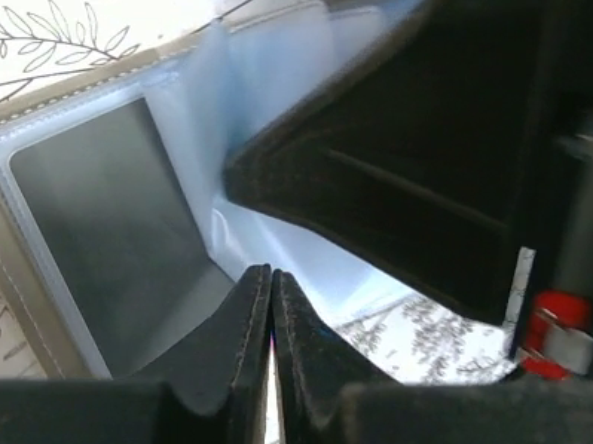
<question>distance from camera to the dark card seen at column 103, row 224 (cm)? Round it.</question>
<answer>Approx. 15 cm.</answer>
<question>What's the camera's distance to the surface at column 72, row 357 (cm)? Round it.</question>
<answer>Approx. 16 cm.</answer>
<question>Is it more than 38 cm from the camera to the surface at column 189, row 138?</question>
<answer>No.</answer>
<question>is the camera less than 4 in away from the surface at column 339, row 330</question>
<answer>No.</answer>
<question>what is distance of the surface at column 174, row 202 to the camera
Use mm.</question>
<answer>Approx. 161 mm.</answer>
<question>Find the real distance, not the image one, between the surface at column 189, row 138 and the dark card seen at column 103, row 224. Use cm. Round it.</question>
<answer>Approx. 3 cm.</answer>
